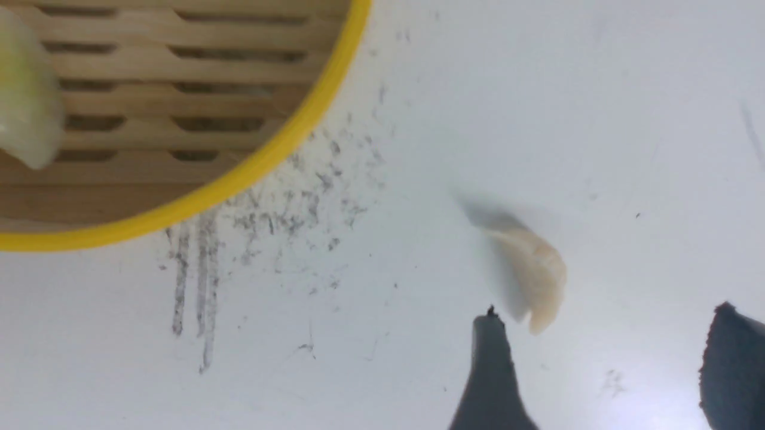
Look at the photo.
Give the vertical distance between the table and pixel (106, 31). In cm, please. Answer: about 2.7 cm
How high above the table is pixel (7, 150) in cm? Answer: about 3.4 cm
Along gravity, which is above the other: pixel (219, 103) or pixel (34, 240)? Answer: pixel (34, 240)
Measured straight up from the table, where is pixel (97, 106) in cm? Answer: about 2.7 cm
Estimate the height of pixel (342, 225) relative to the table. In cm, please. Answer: about 0.0 cm
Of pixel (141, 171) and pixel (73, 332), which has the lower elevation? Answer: pixel (73, 332)
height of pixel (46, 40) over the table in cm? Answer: about 2.7 cm
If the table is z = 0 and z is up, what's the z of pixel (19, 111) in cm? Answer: about 3.4 cm
